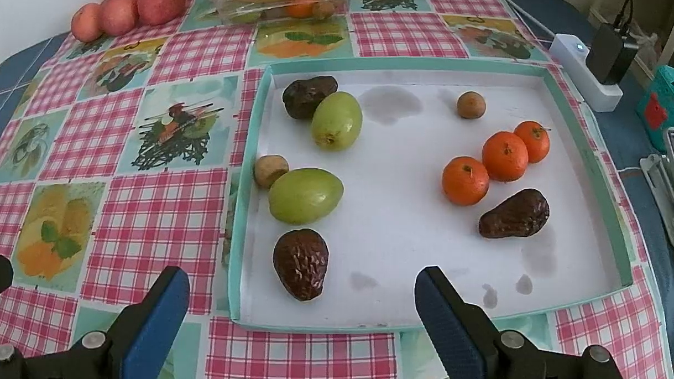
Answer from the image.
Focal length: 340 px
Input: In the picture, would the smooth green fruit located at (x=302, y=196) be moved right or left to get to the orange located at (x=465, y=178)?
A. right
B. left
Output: A. right
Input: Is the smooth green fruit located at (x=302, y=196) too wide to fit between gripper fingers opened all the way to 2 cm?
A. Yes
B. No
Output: A. Yes
